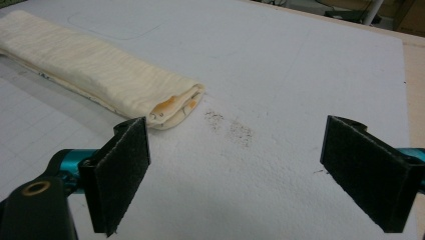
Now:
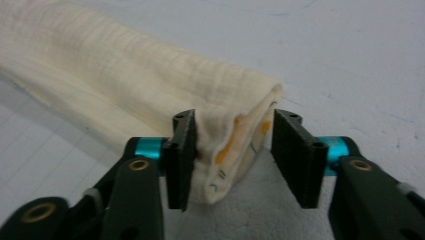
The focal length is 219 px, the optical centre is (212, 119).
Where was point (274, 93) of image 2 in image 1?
[197, 88]
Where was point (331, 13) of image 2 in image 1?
[240, 58]
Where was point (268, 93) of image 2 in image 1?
[191, 87]
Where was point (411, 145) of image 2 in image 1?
[263, 116]
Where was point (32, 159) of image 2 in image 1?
[49, 115]
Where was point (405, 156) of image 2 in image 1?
[259, 120]
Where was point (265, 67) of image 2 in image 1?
[199, 80]
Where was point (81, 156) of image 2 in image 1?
[83, 115]
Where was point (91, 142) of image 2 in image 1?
[90, 108]
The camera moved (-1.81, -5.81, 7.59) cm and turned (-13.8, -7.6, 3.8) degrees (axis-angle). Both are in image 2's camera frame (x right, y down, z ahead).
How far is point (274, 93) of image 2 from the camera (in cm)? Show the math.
Match in image 1: (197, 88)
Lens distortion: small
Without the rotation = (197, 88) rotated by (13.8, 7.6, -3.8) degrees = (222, 31)
Shift in y = 31 - 93 = -62 px
Pixels from centre = 31 - 119 = -88 px
Depth = (focal length × move down - pixels from centre × move ahead) / shift = (219 × (-5.81) - (-88) × 7.59) / (-62) = (-1272.39 - (-667.92)) / (-62) = -604.47 / (-62) = 9.7 cm
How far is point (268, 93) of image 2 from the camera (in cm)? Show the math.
Match in image 1: (191, 87)
Lens distortion: small
Without the rotation = (191, 87) rotated by (13.8, 7.6, -3.8) degrees = (216, 31)
Shift in y = 31 - 93 = -62 px
Pixels from centre = 31 - 119 = -88 px
Depth = (focal length × move down - pixels from centre × move ahead) / shift = (219 × (-5.81) - (-88) × 7.59) / (-62) = (-1272.39 - (-667.92)) / (-62) = -604.47 / (-62) = 9.7 cm
